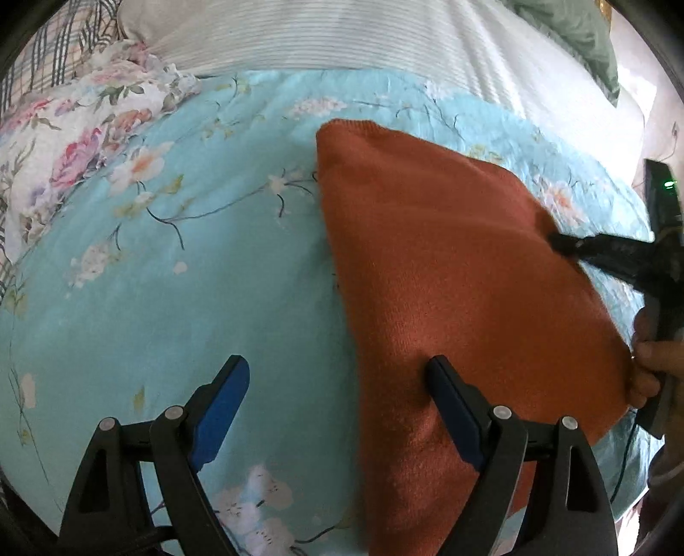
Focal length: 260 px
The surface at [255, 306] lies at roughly 0.151 metres from the camera.
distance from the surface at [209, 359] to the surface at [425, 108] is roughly 0.406 metres
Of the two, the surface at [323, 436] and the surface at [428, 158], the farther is the surface at [428, 158].
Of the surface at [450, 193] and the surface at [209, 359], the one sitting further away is the surface at [450, 193].
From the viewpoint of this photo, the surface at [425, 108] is 0.309 metres away.
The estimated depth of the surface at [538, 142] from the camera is 0.324 metres.
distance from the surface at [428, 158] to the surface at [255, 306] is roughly 0.178 metres
